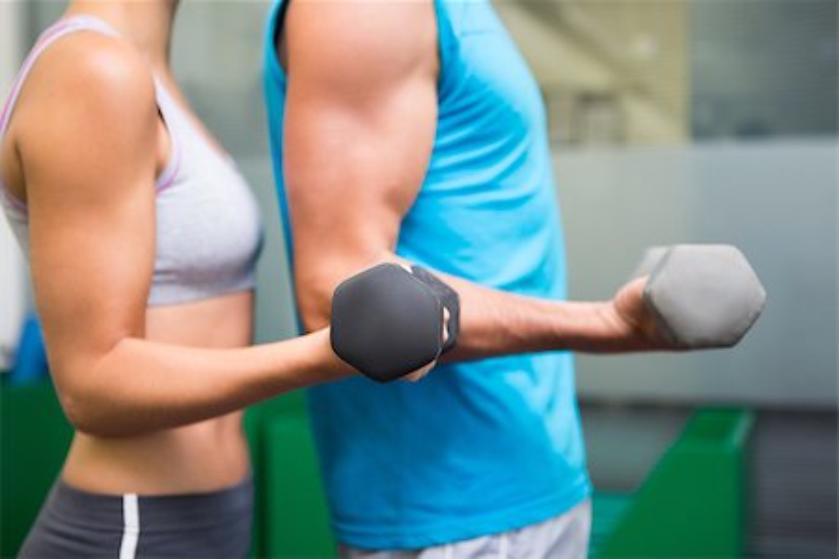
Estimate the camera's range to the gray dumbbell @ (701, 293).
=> 1.29 m.
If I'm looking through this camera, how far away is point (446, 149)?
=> 1.39 m.
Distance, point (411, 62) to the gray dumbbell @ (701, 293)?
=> 0.29 m.
